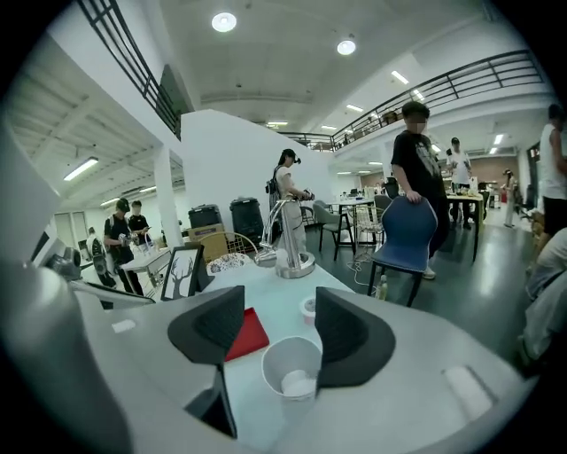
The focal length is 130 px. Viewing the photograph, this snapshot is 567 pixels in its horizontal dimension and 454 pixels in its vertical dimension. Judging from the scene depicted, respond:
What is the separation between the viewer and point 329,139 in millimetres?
4849

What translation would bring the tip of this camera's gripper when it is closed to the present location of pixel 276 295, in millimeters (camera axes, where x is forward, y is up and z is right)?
(235, -142, -9)

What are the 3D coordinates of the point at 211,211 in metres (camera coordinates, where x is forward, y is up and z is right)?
(2.328, 0.239, -1.328)

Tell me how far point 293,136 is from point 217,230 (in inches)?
177.90

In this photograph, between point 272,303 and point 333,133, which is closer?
point 272,303

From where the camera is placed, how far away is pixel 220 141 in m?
2.681

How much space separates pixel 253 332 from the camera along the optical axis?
22.9cm

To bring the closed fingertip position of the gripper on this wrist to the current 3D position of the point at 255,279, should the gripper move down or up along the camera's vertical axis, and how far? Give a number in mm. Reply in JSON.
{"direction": "down", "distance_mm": 135}

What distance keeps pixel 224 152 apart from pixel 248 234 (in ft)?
6.514

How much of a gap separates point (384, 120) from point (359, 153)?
52.13 inches

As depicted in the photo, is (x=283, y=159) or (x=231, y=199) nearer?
(x=283, y=159)

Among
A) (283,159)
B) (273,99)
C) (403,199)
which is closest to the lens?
(403,199)

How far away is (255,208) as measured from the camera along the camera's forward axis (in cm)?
255.2

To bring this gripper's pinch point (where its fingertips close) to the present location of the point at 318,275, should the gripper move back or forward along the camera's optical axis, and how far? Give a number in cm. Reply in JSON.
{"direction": "forward", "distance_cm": 29.2}

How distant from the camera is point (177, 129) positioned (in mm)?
2481

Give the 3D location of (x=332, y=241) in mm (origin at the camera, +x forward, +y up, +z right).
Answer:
(2323, -313, 903)

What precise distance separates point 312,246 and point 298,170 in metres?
2.004

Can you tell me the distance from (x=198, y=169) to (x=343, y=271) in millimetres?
3380

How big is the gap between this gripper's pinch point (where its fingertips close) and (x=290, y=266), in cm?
33.9

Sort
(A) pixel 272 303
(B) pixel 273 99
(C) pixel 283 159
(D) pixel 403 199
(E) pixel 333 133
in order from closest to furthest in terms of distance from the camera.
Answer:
1. (A) pixel 272 303
2. (D) pixel 403 199
3. (C) pixel 283 159
4. (B) pixel 273 99
5. (E) pixel 333 133

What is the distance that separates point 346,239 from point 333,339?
2403 mm

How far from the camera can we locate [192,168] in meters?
2.603

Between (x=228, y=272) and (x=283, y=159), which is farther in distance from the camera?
(x=283, y=159)

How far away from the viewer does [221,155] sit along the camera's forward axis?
2726 mm

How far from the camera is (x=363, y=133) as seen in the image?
3.593 meters

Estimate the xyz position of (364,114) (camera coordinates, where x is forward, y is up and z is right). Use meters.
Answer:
(3.225, 3.548, 2.657)

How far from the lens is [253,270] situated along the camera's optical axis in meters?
0.491
